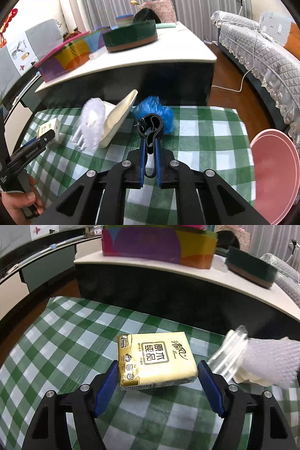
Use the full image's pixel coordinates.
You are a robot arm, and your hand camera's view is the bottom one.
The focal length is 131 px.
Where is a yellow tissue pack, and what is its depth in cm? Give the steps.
Position in the image: (156, 359)
Edges: (118, 362), (194, 359)
Apparent size = √((194 − 118)² + (362 − 359)²) = 76 px
Real size ≈ 6.9 cm
Depth = focal length × real size ÷ apparent size = 131 × 6.9 ÷ 76 = 11.9 cm
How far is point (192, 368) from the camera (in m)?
0.113
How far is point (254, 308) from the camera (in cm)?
17.9
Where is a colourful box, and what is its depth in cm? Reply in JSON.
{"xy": [157, 242], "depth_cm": 19.6}
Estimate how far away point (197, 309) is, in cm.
22.0
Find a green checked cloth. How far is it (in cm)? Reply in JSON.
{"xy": [53, 338], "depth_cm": 18.6}
